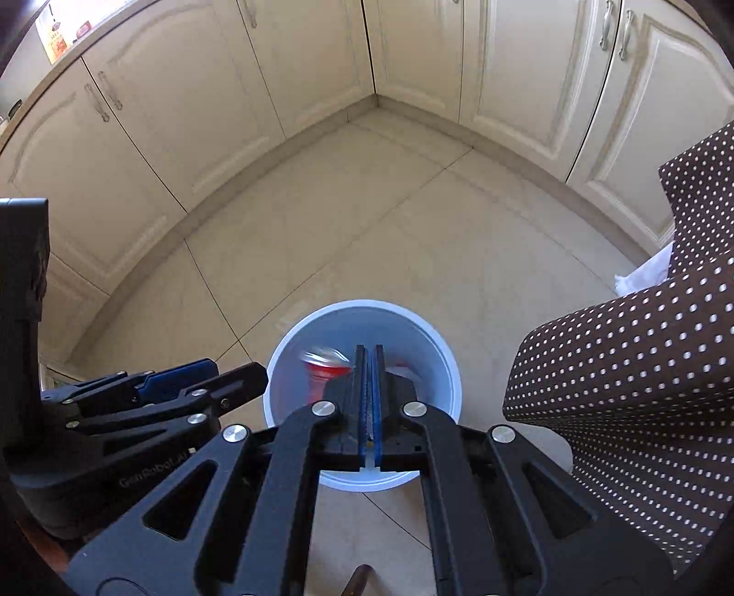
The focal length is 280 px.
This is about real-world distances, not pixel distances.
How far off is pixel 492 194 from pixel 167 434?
88.8 cm

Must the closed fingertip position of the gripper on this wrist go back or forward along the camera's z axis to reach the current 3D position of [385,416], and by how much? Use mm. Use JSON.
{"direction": "back", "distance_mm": 52}

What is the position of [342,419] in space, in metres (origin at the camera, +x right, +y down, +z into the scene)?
(-0.008, 0.041, 0.078)

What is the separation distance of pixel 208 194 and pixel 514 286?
952 millimetres

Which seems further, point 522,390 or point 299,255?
point 299,255

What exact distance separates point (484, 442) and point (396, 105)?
1198 mm

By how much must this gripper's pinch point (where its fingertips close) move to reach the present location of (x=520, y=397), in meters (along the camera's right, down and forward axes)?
(0.163, 0.089, 0.130)

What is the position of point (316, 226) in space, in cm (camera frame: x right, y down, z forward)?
(-14.9, -16.0, 78.1)

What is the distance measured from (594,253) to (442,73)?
72.6 centimetres

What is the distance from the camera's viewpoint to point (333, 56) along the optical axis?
747 millimetres

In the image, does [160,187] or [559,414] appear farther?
[160,187]

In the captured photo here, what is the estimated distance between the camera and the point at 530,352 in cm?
25.8

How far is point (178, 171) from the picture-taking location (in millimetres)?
663

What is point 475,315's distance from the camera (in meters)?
0.612

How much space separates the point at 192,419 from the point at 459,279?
2.123 ft

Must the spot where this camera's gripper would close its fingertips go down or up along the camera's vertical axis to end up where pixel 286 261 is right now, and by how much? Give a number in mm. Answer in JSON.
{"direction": "up", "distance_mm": 94}

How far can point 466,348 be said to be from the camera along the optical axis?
1.904ft

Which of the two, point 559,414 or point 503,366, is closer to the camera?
point 559,414

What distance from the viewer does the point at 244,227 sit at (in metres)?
0.818

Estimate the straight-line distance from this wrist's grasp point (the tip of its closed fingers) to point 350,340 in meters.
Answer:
0.323

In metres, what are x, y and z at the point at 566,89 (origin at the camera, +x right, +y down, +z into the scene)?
(0.486, -0.478, 0.447)

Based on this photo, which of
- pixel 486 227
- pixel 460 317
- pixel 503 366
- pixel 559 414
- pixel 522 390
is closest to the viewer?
pixel 559 414

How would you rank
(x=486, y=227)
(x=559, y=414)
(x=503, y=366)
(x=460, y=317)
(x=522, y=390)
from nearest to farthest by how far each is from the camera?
(x=559, y=414) < (x=522, y=390) < (x=503, y=366) < (x=460, y=317) < (x=486, y=227)

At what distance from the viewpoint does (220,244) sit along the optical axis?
80.0 centimetres

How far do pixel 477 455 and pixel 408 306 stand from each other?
581 mm

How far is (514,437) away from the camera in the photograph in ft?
0.203

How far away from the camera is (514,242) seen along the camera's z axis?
68.7 cm
